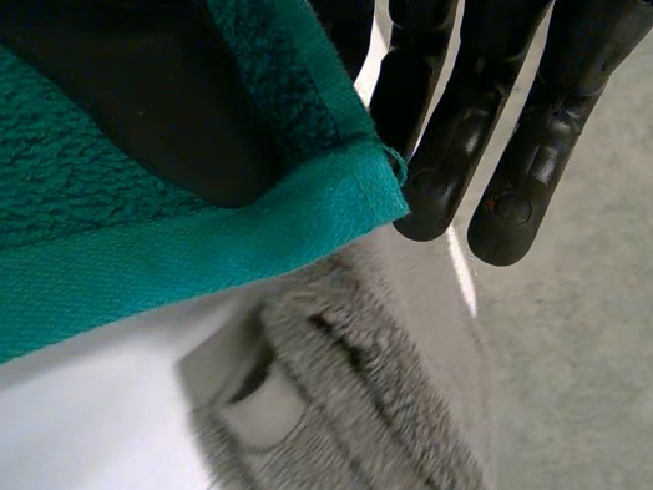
[request] Quick one: depth of the point at (521, 468)? Reply in plain English.
[reply] The point at (521, 468) is at a depth of 641 millimetres.
[request] Quick one: depth of the point at (243, 433)? Reply in plain English.
[reply] The point at (243, 433) is at a depth of 157 millimetres.
[request] Quick one: depth of the point at (592, 187)? Reply in plain English.
[reply] The point at (592, 187) is at a depth of 502 millimetres.
[request] Quick one: depth of the point at (531, 301)? Reply in plain English.
[reply] The point at (531, 301) is at a depth of 567 millimetres.
[request] Quick one: depth of the point at (18, 429)? Reply in plain English.
[reply] The point at (18, 429) is at a depth of 133 millimetres.
